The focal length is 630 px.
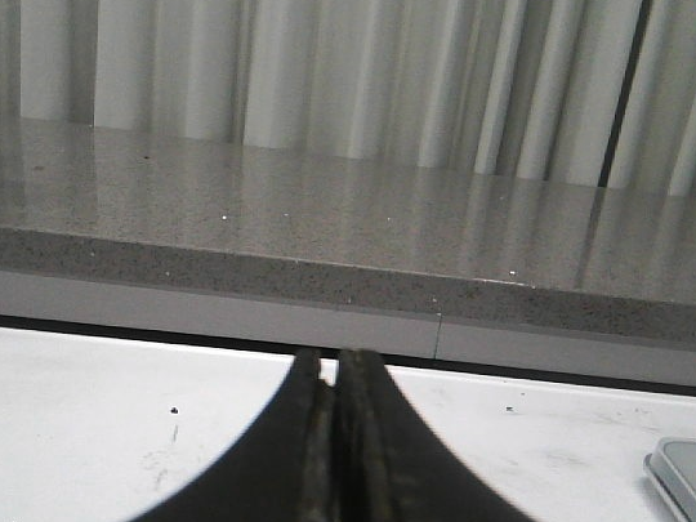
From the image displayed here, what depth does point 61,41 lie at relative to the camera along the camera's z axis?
43.70 inches

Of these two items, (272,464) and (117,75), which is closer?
(272,464)

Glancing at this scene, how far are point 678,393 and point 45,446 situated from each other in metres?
0.557

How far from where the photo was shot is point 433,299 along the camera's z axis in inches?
23.02

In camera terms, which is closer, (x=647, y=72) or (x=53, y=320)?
(x=53, y=320)

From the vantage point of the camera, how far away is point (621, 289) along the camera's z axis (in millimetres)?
599

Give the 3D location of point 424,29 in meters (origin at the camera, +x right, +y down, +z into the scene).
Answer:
(0.137, -0.414, 1.125)

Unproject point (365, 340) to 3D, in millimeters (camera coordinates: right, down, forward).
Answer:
(17, 77, 608)

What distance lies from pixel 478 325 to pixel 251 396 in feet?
0.727

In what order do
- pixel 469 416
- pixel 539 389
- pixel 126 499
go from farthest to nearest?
pixel 539 389 → pixel 469 416 → pixel 126 499

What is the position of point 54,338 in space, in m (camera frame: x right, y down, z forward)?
(-0.266, 0.070, 0.576)

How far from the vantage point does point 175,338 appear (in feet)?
1.976

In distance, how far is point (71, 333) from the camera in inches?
23.27

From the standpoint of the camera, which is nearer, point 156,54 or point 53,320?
point 53,320

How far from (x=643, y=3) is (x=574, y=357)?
0.796m

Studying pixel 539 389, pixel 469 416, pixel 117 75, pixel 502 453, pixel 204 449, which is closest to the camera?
pixel 204 449

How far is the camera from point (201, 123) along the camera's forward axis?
116.0 cm

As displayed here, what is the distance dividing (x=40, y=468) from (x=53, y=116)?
898 millimetres

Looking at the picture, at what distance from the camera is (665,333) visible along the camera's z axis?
592 mm

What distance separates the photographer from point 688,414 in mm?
583

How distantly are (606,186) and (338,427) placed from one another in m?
1.224

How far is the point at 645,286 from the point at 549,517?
11.24 inches

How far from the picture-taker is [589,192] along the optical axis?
112.0cm
